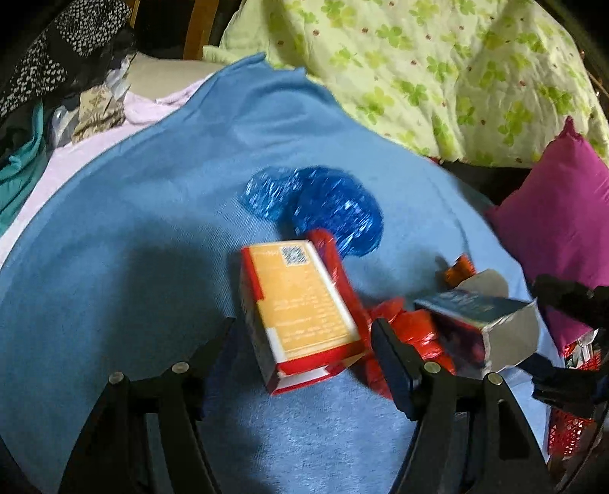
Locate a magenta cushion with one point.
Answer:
(560, 213)

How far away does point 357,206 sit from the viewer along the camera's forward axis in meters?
0.170

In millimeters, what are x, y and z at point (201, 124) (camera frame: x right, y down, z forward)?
(-158, -213, 292)

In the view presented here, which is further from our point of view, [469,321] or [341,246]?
[341,246]

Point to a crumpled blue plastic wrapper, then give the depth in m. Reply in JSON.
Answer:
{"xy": [324, 205], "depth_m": 0.171}

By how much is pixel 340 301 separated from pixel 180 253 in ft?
0.389

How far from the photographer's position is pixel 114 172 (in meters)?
0.184

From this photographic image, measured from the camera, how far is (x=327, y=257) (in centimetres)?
14.6

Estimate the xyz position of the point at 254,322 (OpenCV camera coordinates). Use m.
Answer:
(-0.028, 0.034, 0.125)

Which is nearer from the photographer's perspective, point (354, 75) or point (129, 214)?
point (129, 214)

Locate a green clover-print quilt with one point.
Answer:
(419, 65)

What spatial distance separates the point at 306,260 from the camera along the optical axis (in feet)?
0.465

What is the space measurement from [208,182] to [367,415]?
0.236m

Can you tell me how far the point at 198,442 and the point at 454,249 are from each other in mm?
318

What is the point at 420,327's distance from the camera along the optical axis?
0.412 ft

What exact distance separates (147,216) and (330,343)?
17.3 centimetres

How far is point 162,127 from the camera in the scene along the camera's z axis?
26.5 cm

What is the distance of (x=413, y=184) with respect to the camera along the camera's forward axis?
1.134 feet

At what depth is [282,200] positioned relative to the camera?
0.192m

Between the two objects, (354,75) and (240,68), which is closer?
(240,68)
